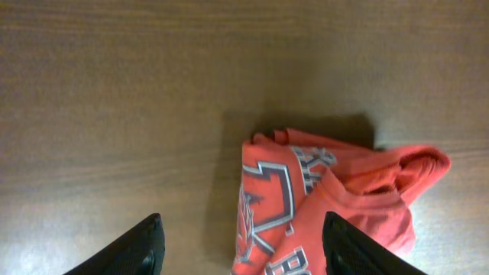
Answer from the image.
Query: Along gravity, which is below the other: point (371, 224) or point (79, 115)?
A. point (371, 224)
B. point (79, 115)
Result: B
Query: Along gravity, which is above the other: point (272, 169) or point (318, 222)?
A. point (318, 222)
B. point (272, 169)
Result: A
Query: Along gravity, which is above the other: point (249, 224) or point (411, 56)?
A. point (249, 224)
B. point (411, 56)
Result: A
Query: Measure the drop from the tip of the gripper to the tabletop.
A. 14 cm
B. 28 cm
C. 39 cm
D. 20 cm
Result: D
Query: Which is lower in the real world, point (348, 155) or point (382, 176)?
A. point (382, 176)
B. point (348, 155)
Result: B
